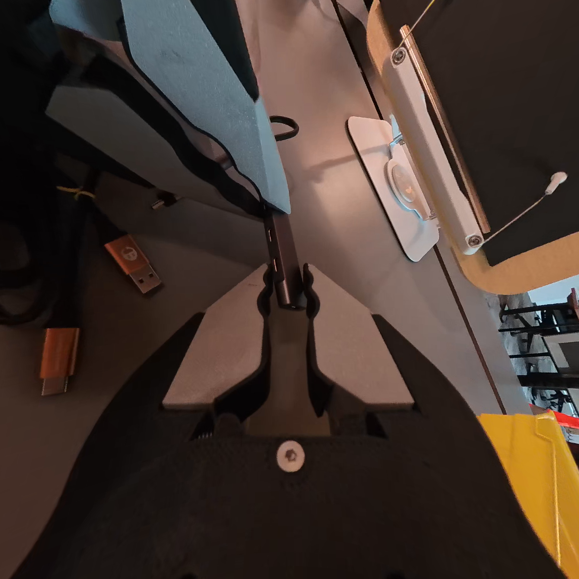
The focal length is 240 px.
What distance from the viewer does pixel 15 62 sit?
75mm

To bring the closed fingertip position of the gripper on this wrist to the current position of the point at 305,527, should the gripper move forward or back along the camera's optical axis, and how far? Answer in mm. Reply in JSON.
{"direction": "back", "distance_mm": 112}

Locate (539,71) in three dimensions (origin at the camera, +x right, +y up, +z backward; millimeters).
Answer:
(225, 195, -218)

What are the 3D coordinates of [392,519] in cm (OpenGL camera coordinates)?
(1.8, -4.0, -4.2)

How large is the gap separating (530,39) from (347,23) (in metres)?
0.346

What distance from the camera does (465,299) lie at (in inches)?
18.09

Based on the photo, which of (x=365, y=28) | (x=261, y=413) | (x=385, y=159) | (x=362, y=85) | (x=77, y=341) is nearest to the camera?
(x=77, y=341)

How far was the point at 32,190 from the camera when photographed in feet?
0.330

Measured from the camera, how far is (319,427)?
0.184 m

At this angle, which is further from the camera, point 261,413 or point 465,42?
point 465,42

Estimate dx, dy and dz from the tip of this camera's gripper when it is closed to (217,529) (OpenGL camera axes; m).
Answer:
(-0.012, -0.054, 0.112)

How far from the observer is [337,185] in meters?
0.283

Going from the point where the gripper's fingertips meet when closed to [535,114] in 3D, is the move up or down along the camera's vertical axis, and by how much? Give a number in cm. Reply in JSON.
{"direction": "up", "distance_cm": 14.8}

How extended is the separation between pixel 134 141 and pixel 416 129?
0.835 ft

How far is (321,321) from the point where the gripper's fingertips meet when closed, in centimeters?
6.8

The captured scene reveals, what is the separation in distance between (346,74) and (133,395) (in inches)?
19.25

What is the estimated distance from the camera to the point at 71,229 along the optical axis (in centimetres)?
10.9

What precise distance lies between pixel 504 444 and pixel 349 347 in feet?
0.743

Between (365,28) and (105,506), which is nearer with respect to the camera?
(105,506)

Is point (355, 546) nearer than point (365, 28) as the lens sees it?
Yes

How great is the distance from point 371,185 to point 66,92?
32.6 cm

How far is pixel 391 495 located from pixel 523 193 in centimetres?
31.7

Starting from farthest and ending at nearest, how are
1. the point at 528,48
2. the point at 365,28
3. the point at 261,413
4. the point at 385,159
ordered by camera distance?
the point at 365,28, the point at 385,159, the point at 528,48, the point at 261,413

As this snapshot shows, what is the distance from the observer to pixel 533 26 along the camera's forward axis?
0.699ft

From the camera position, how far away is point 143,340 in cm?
12.9

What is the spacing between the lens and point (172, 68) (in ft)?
0.259

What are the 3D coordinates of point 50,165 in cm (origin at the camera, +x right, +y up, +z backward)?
(-10.4, 5.4, -10.6)
